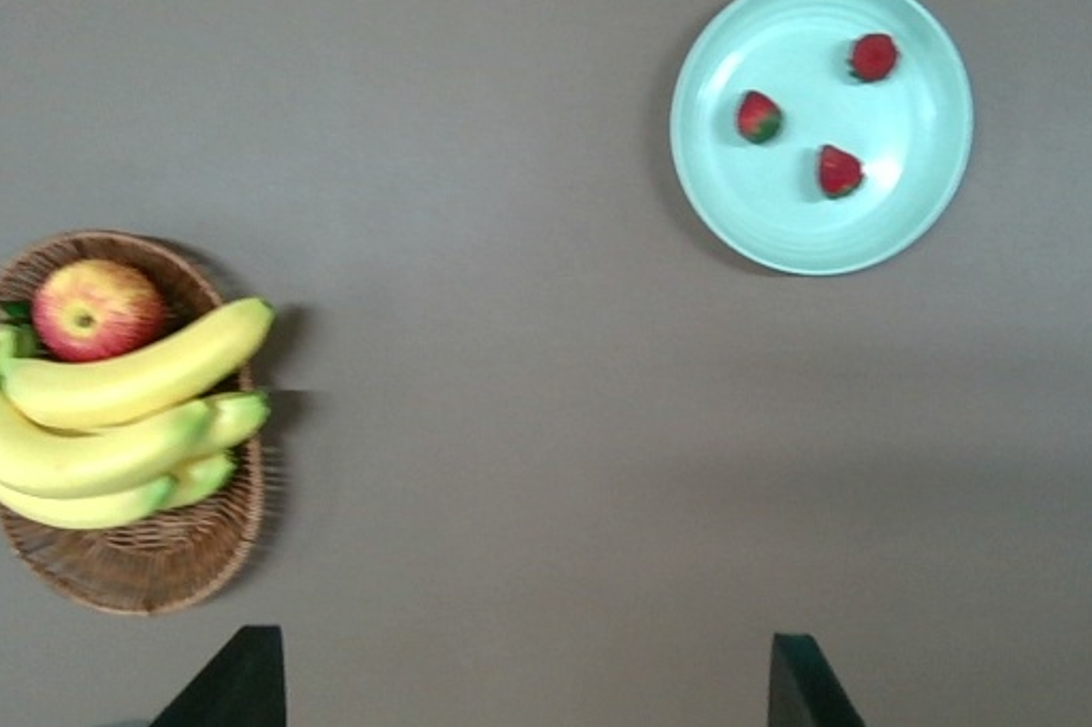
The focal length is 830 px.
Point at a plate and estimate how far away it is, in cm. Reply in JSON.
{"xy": [916, 209], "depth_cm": 56.3}
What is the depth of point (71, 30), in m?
0.579
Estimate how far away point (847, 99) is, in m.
0.567
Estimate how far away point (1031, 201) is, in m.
0.576
